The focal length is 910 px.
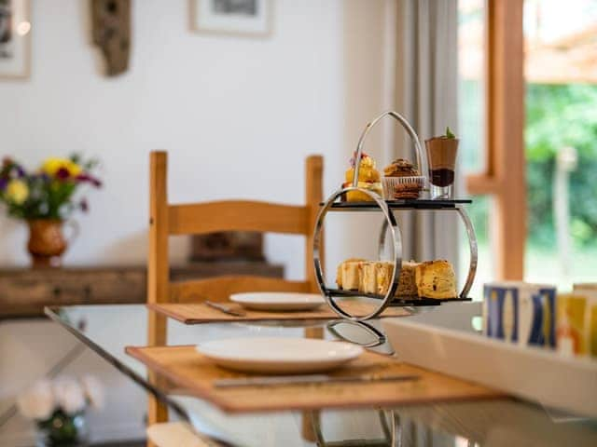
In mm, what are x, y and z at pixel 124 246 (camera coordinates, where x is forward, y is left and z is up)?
(3787, 727, -95)

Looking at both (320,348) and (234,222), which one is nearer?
(320,348)

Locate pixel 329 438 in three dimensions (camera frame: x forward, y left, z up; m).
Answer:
(0.79, -0.03, -0.19)

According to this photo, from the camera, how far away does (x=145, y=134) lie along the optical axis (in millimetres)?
3824

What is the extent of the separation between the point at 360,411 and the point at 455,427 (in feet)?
0.30

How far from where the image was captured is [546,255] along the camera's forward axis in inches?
202

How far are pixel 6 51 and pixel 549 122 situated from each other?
2.96 m

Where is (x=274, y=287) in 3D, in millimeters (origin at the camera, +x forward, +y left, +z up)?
(2131, 56, -150)

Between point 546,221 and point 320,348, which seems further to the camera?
point 546,221

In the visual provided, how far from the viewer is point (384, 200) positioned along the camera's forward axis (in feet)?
4.14

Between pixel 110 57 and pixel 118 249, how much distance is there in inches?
31.3

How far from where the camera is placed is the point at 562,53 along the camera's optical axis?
4.91m

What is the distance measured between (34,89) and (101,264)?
759mm

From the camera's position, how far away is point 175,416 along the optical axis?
2.80 feet

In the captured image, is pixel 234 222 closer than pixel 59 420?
Yes

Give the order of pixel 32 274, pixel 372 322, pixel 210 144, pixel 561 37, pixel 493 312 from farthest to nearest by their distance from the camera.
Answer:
pixel 561 37, pixel 210 144, pixel 32 274, pixel 372 322, pixel 493 312

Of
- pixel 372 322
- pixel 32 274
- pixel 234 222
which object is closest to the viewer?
pixel 372 322

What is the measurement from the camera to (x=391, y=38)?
418cm

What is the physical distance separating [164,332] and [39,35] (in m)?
2.62

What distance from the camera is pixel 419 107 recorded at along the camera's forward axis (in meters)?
4.02

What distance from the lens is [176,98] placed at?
388cm

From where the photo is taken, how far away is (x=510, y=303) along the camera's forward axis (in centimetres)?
95

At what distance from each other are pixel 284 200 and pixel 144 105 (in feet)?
2.42
